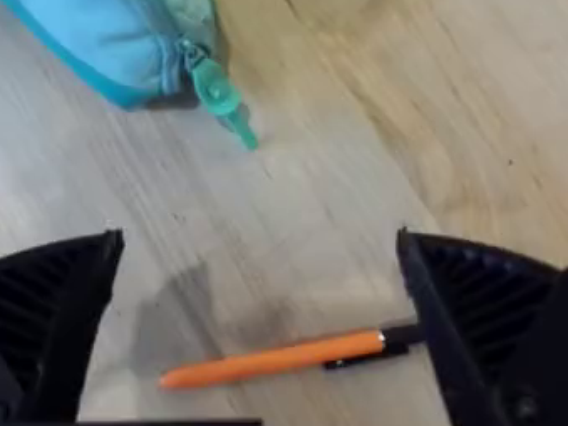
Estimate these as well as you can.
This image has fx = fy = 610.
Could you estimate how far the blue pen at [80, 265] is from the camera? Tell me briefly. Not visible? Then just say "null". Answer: null
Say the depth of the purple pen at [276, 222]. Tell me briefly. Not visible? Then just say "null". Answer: null
